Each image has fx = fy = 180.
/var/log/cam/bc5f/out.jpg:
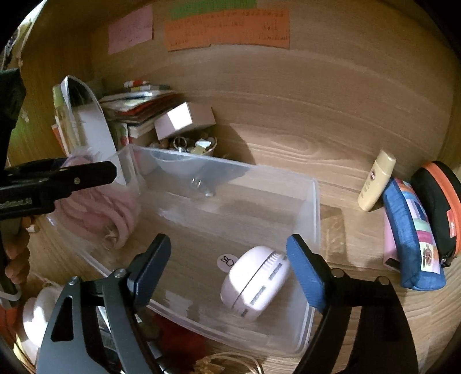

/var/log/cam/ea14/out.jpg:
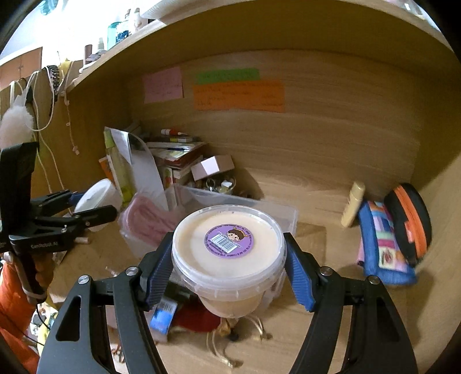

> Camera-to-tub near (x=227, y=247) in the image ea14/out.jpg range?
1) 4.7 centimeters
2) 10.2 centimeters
2
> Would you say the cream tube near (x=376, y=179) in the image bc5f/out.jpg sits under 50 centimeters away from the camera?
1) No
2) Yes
2
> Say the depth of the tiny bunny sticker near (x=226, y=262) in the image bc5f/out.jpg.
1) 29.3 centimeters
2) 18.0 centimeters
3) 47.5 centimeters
2
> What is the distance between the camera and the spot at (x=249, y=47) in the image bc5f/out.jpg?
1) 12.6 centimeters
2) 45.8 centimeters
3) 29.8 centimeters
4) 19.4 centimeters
4
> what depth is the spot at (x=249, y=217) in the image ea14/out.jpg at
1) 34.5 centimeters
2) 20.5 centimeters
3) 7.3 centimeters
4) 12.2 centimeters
4
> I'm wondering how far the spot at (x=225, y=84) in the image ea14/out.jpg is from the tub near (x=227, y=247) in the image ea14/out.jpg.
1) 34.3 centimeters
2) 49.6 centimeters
1
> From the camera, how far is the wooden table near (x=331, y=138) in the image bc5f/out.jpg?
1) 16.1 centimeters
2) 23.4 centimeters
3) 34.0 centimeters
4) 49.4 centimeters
2
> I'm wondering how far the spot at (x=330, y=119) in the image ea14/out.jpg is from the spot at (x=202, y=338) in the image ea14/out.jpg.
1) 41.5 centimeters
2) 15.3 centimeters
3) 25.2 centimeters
1
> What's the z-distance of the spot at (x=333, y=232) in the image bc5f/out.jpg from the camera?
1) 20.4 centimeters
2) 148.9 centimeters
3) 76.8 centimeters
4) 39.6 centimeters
1
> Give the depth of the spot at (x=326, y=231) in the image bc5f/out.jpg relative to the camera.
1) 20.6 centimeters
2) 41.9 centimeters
1
